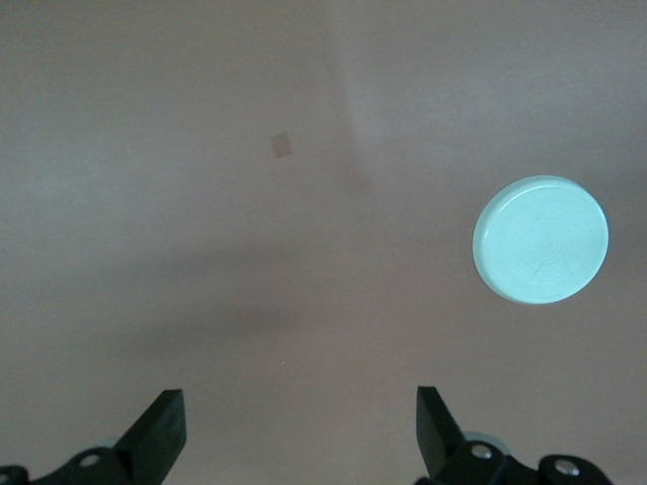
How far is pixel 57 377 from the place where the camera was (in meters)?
0.613

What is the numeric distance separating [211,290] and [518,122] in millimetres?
483

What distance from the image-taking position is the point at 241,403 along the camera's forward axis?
60.5 cm

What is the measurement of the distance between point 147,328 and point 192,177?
24.2 cm

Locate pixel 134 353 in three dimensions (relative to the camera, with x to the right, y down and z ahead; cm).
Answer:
(-29.5, 16.4, 59.9)

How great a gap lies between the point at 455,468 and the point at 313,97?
494 mm

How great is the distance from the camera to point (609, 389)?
57.3 cm

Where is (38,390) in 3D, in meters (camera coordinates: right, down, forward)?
(-0.458, 0.229, 0.618)

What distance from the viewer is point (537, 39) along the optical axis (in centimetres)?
49.3

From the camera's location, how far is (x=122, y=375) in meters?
0.607

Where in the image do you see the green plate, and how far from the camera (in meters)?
(542, 238), 0.523 meters

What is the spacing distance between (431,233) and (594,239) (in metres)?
0.217

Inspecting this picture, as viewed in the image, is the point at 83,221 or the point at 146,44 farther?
the point at 83,221

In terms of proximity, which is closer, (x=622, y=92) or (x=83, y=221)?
(x=622, y=92)

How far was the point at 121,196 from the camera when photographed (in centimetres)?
55.6

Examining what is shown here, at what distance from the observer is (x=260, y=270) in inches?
22.26

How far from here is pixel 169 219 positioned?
559 millimetres

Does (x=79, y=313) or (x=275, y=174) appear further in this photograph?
(x=79, y=313)
